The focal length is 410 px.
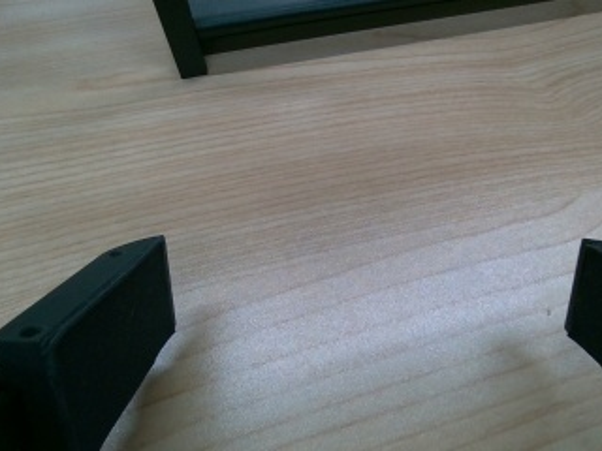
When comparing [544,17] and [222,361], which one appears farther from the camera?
[544,17]

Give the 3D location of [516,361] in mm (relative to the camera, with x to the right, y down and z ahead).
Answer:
(54, 34, 98)

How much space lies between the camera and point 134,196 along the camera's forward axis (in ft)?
0.42

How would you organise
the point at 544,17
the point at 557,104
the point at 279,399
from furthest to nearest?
the point at 544,17 > the point at 557,104 > the point at 279,399

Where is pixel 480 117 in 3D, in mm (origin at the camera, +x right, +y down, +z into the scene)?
(64, -39, 141)

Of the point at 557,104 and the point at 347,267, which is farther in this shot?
the point at 557,104

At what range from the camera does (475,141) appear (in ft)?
0.44

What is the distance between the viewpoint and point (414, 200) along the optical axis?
0.12 m

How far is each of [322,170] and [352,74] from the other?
0.05 meters

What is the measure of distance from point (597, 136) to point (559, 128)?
0.51 inches

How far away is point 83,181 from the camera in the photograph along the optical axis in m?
0.13

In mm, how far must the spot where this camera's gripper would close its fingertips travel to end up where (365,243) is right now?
5

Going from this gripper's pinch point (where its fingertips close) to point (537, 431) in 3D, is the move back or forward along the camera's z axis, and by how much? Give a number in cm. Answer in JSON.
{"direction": "back", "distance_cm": 2.3}

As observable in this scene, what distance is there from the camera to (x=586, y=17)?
171mm

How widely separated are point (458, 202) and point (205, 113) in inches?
3.59

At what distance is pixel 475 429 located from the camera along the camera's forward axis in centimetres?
9.1

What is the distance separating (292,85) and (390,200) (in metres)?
0.06

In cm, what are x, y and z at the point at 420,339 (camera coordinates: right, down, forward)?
(3.0, 2.9, 10.2)

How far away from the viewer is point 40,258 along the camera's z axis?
119 millimetres

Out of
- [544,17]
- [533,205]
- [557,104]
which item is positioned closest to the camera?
[533,205]

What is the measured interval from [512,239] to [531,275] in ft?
0.04

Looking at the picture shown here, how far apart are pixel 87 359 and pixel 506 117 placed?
14.4 cm

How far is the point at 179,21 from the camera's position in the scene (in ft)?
0.45

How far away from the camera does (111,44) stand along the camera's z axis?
0.557 ft

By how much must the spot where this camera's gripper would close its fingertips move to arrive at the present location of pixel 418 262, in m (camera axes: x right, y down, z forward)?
(0.015, 0.003, 0.001)

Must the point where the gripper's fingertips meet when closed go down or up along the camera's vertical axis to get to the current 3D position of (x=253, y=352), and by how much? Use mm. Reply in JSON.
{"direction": "down", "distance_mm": 24}

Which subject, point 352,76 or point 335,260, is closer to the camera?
point 335,260
